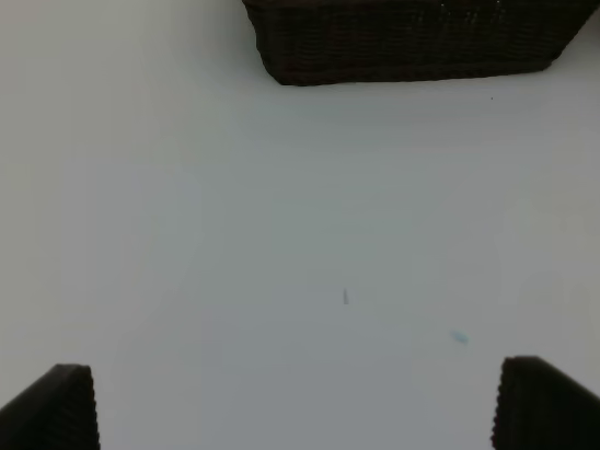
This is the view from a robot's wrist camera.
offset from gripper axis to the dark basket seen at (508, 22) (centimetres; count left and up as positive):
-15.6, 2.1
